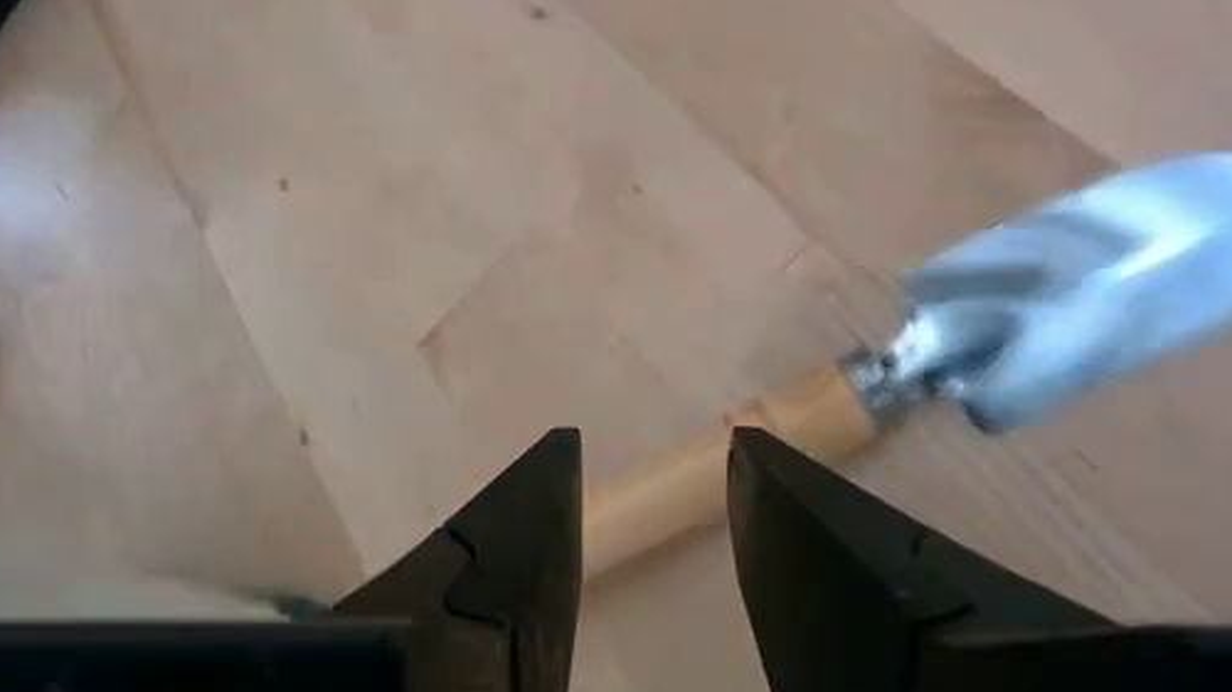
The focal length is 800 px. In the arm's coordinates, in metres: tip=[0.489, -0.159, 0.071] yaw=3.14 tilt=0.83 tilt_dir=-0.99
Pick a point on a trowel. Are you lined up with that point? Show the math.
Trowel: at (1107, 279)
Going straight down, the gripper lands at: (786, 495)
Error right in the image ≈ 0.060 m
Error up in the image ≈ 0.032 m
Image right, in the arm's axes = (cos(yaw), sin(yaw)) = (cos(3.14), sin(3.14)) = (-1.000, 0.002)
Image up, in the arm's axes = (-sin(yaw), cos(yaw)) = (-0.002, -1.000)
Move = error right × image right + error up × image up = 0.060 × (-1.000, 0.002) + 0.032 × (-0.002, -1.000) = (-0.060, -0.032) m
Target = tip + move = (0.489, -0.159) + (-0.060, -0.032) = (0.429, -0.191) m
Distance to move = √((-0.060)² + (-0.032)²) = 0.068 m
Lined up (within 0.02 m)? 0.068 ≥ 0.02, so no
